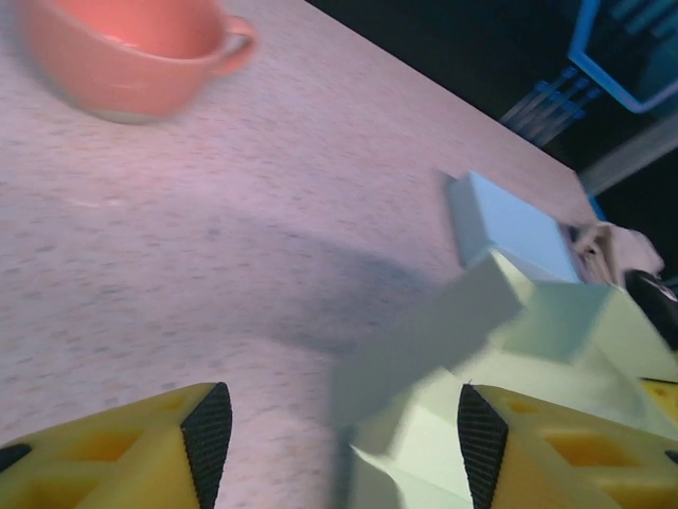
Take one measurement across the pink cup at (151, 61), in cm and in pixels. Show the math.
Real size ≈ 13.9 cm
Edges: (37, 61), (247, 61)
Size in the image = 247 - 37 = 210 px
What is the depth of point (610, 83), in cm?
68.5
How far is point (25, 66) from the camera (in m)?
0.261
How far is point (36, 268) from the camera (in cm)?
20.7
